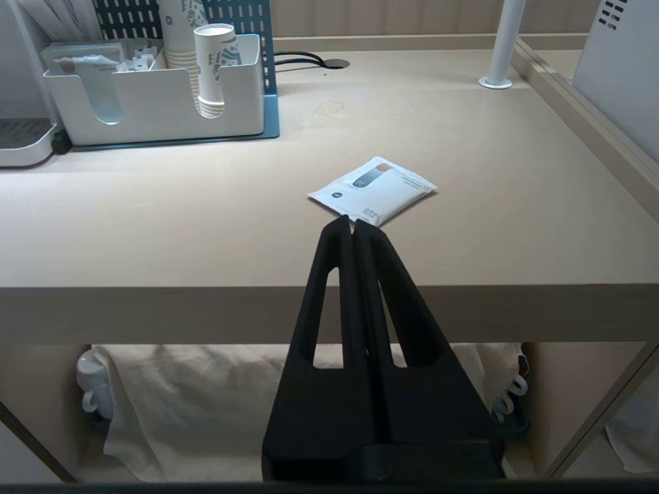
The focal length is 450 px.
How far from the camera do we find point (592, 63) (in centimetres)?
68.2

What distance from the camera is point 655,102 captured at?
557mm

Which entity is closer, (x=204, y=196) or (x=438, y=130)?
(x=204, y=196)

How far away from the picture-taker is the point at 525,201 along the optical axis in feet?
1.738

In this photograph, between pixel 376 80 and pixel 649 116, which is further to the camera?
pixel 376 80

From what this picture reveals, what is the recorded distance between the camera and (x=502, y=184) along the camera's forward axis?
555 mm

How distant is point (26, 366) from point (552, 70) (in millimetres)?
958

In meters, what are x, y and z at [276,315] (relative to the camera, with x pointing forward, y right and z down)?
(0.449, -0.055, 0.070)

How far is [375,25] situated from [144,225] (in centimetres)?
68.0

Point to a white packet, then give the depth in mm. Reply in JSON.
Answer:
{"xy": [372, 191], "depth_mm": 534}

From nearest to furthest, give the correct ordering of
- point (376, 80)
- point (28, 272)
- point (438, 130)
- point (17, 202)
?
point (28, 272) → point (17, 202) → point (438, 130) → point (376, 80)

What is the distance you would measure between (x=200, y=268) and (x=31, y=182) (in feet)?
0.988

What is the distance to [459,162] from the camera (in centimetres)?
59.5

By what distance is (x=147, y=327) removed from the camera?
466mm

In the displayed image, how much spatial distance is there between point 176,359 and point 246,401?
5.36 inches

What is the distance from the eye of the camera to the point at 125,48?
0.596m

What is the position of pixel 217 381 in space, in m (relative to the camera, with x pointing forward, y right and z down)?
(0.742, -0.189, 0.226)

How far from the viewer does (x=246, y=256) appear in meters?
0.456
